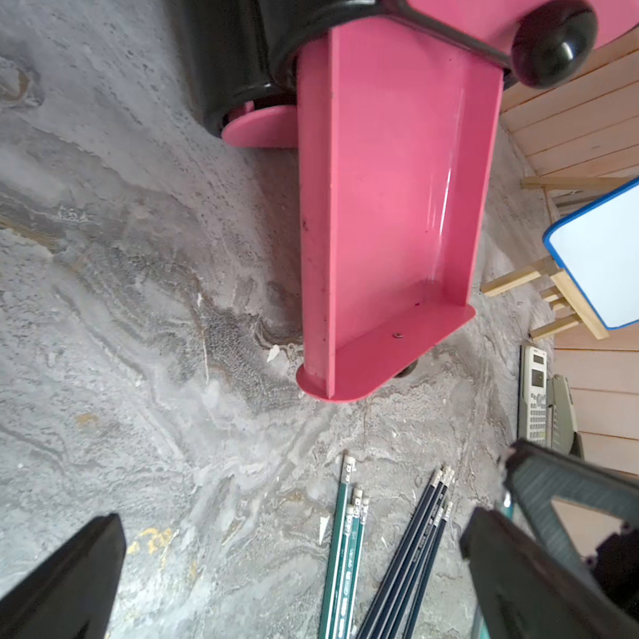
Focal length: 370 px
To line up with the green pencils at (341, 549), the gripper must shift right.
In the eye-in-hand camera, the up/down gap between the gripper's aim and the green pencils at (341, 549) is 18.3 cm down.
